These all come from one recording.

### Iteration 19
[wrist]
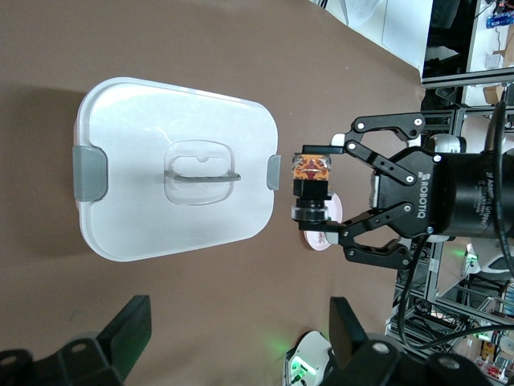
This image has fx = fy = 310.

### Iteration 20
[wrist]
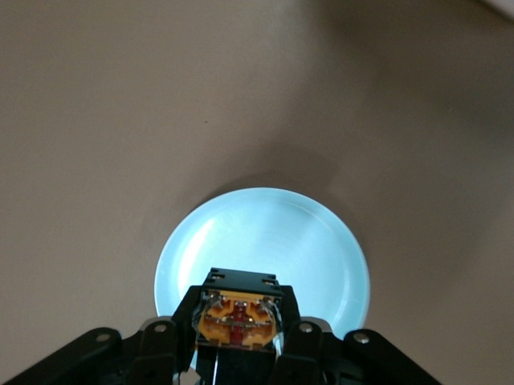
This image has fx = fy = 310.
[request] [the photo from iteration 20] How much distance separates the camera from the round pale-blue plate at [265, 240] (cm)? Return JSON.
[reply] {"result_cm": 27.1}
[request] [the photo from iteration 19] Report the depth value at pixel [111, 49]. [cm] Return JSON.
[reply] {"result_cm": 49.8}
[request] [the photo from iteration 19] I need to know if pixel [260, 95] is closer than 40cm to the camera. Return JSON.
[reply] {"result": false}
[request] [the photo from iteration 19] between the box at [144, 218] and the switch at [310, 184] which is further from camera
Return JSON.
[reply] {"result": "box"}
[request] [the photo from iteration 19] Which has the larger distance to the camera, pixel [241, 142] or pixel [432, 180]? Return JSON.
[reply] {"result": "pixel [241, 142]"}
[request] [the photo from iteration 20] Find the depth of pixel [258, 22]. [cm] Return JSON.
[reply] {"result_cm": 25.6}
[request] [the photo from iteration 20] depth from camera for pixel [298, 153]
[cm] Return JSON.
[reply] {"result_cm": 27.0}
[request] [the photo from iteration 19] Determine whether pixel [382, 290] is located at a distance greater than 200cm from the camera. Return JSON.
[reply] {"result": false}
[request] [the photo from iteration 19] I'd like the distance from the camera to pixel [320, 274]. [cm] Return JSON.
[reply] {"result_cm": 101.4}
